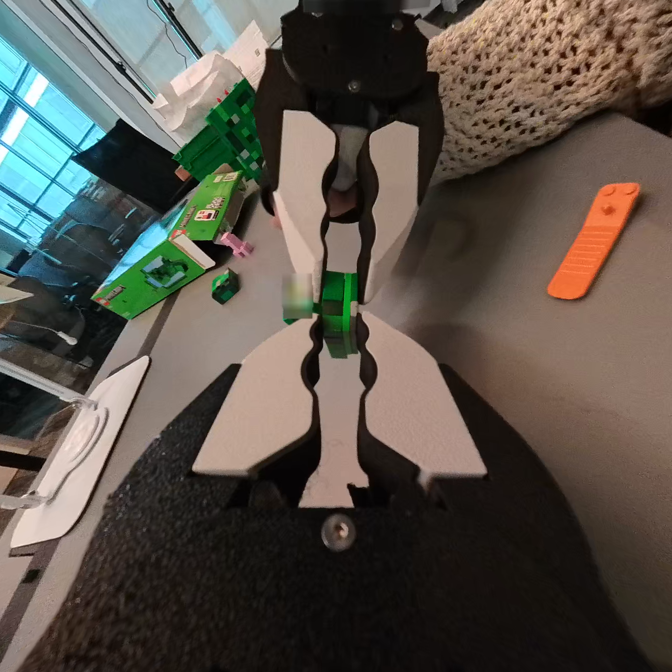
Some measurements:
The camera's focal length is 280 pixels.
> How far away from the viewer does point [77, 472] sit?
345 mm
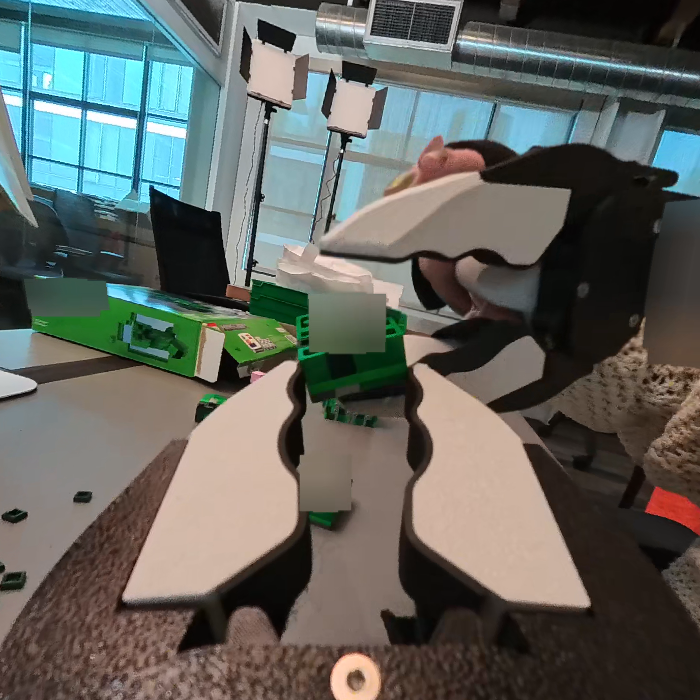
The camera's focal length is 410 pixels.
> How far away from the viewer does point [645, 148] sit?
3746 mm
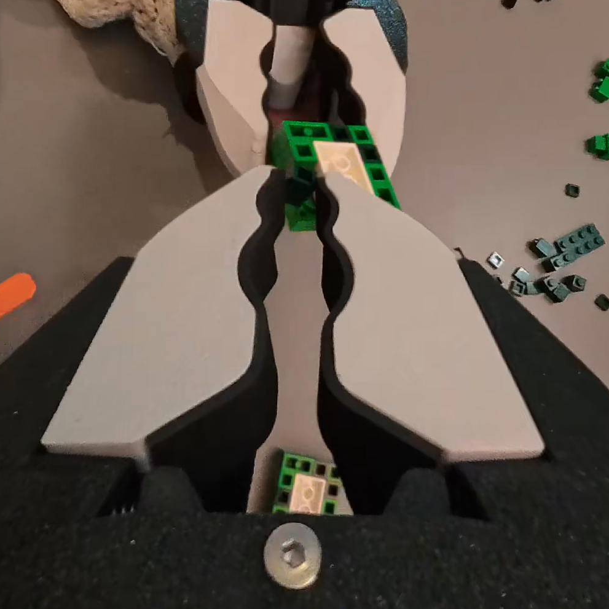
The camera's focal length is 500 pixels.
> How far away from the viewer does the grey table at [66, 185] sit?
283 mm
